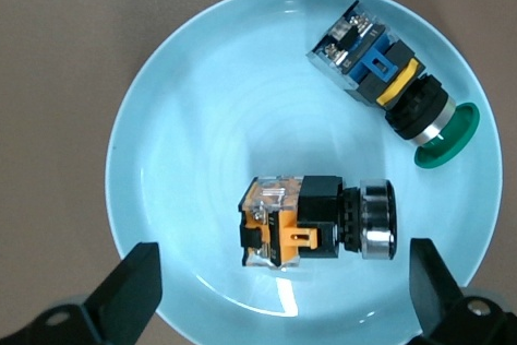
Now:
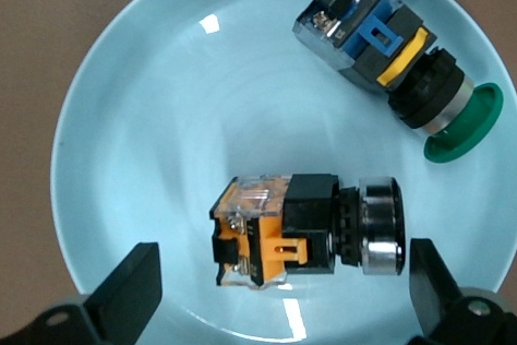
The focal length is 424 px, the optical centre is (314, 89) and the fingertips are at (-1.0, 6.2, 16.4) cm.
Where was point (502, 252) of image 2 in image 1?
[479, 240]
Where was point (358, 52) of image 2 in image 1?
[361, 78]
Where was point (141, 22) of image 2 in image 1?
[181, 47]
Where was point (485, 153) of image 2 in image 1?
[466, 160]
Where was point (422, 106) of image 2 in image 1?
[413, 122]
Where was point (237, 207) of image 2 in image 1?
[260, 202]
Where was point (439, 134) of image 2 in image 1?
[426, 145]
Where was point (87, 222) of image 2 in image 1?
[133, 211]
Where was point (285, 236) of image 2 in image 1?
[299, 226]
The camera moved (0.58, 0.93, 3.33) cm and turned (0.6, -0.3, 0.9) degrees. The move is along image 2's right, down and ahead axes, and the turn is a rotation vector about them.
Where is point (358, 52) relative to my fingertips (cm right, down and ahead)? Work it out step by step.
Same point in image 1: (361, 78)
Lens distortion: small
Without the rotation = (361, 78) rotated by (-0.6, 0.3, -0.9) degrees = (363, 82)
Parallax in y = 82 - 52 = 30 px
Pixels from centre = 82 - 89 = -7 px
Depth = (focal length * move down - pixels from centre * move ahead) / parallax = (424 * 0.93 - (-7) * 3.33) / 30 = (394.32 - (-23.31)) / 30 = 417.63 / 30 = 13.9 cm
Right of the camera = (x - centre x) * depth / focal length = (358 - 314) * 13.9 / 424 = 1.4 cm
Down from the camera = (y - centre y) * depth / focal length = (52 - 89) * 13.9 / 424 = -1.2 cm
Offset = (right, down, depth) - fingertips = (1.4, -1.2, 13.9) - (-1.0, 6.2, 16.4) = (2.4, -7.4, -2.5) cm
Between the fingers? no
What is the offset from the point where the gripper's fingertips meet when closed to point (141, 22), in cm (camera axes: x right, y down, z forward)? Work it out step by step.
Same point in image 1: (181, 47)
Lens distortion: small
Without the rotation = (181, 47) rotated by (-0.6, 0.3, -0.9) degrees = (183, 54)
Parallax in x = 183 - 141 = 42 px
Pixels from centre = 183 - 314 = -131 px
Depth = (focal length * move right - pixels from centre * move ahead) / parallax = (424 * 0.58 - (-131) * 3.33) / 42 = (245.92 - (-436.23)) / 42 = 682.15 / 42 = 16.2 cm
Right of the camera = (x - centre x) * depth / focal length = (141 - 314) * 16.2 / 424 = -6.6 cm
Down from the camera = (y - centre y) * depth / focal length = (22 - 89) * 16.2 / 424 = -2.6 cm
Offset = (right, down, depth) - fingertips = (-6.6, -2.6, 16.2) - (-1.0, 6.2, 16.4) = (-5.6, -8.8, -0.2) cm
Between the fingers? no
